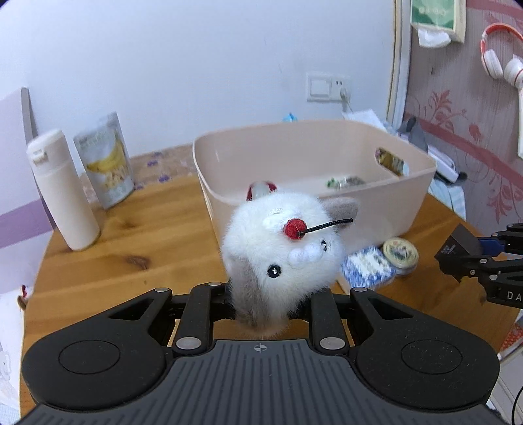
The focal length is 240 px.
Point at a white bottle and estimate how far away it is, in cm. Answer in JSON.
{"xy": [57, 179], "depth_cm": 23.4}
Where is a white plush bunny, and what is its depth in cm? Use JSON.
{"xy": [275, 263], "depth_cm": 10.1}
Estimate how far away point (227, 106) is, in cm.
61.0
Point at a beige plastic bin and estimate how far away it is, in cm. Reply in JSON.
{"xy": [298, 155], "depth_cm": 39.7}
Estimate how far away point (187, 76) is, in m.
0.52
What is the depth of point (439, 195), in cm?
52.6
